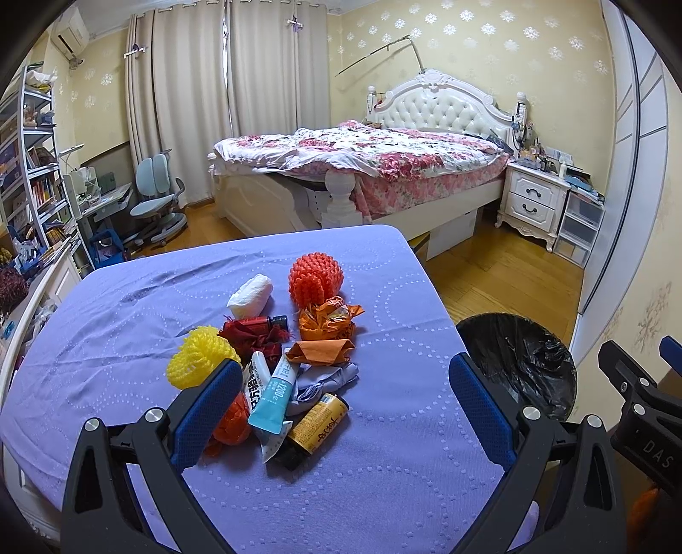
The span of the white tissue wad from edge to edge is 37 millimeters.
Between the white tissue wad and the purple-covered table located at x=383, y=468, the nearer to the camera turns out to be the purple-covered table.
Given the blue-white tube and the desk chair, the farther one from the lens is the desk chair.
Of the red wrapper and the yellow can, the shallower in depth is the yellow can.
